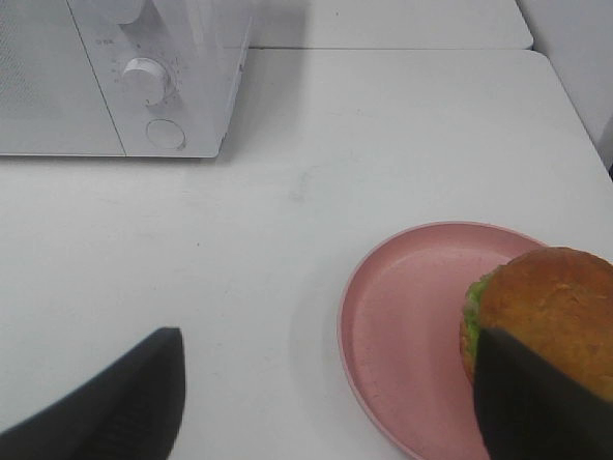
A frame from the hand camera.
Along the tool axis, the pink plate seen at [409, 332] sits beyond the tool tip by 241 mm.
The approach-axis offset between the TCP and the burger is 164 mm.
The burger is positioned to the gripper's right.
The side of the gripper that the pink plate is on is the right.
